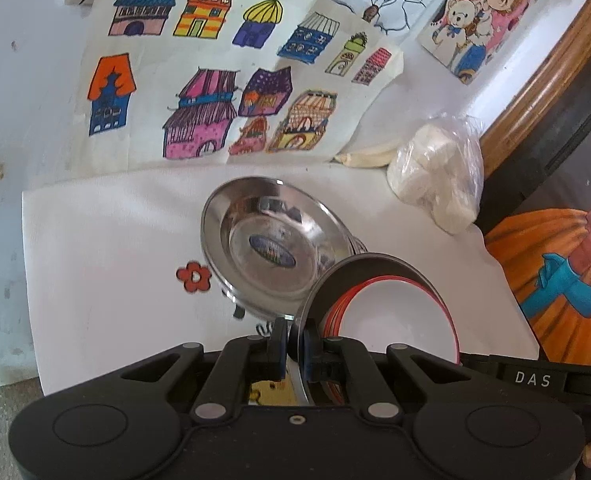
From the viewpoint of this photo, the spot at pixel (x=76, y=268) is 19.2cm away.
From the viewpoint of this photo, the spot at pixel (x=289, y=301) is 24.9cm away.
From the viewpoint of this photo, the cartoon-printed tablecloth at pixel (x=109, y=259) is 21.2cm away.
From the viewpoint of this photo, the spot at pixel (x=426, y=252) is 43.6cm away.
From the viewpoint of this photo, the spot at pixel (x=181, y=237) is 25.9cm away.
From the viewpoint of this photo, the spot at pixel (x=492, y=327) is 40.7cm away.
